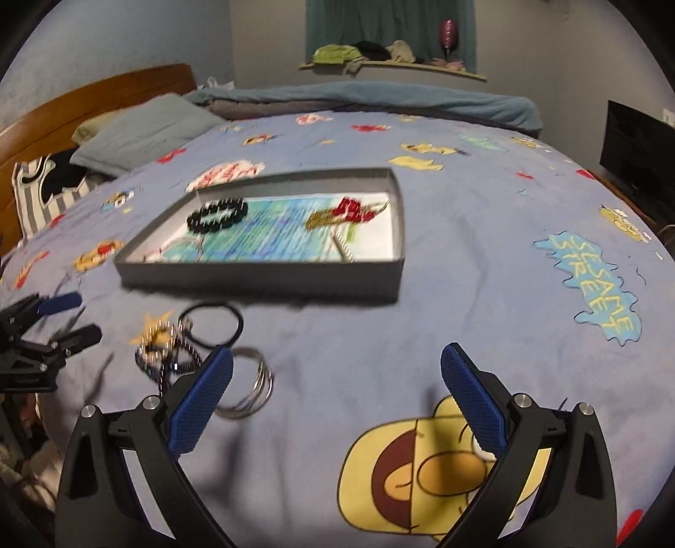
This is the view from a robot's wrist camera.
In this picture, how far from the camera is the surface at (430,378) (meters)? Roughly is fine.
0.13 meters.
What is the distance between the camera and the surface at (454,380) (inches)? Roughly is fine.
4 inches.
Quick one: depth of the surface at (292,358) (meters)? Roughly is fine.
0.15 meters.
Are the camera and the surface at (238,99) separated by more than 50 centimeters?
Yes.
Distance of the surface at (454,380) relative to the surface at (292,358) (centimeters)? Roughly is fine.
10 centimeters.
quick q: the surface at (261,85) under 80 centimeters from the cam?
No.
